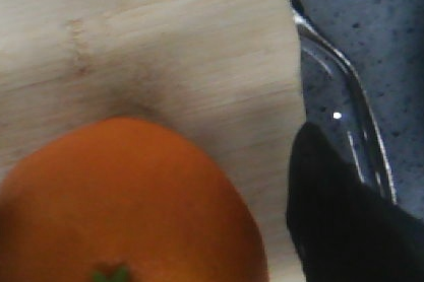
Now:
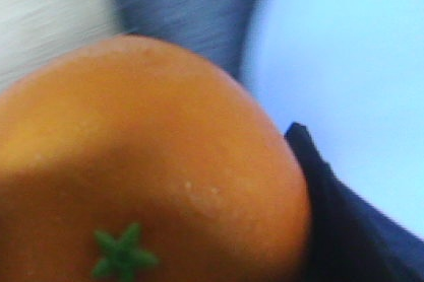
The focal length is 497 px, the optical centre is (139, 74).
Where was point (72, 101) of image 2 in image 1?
moved
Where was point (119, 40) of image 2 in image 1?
moved
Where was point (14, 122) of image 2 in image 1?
moved
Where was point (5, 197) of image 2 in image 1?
moved
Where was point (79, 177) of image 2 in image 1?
moved
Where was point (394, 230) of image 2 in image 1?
on the gripper
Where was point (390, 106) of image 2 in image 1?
out of view
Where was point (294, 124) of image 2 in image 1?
on the gripper
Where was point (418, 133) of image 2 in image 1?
out of view
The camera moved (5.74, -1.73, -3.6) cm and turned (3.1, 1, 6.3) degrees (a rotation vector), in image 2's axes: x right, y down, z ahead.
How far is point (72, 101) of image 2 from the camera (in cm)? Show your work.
Match in image 1: it moved, so can't triangulate
Estimated depth ≈ 8.5 cm
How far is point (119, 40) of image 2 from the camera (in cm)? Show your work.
Match in image 1: it moved, so can't triangulate
Estimated depth ≈ 10.2 cm
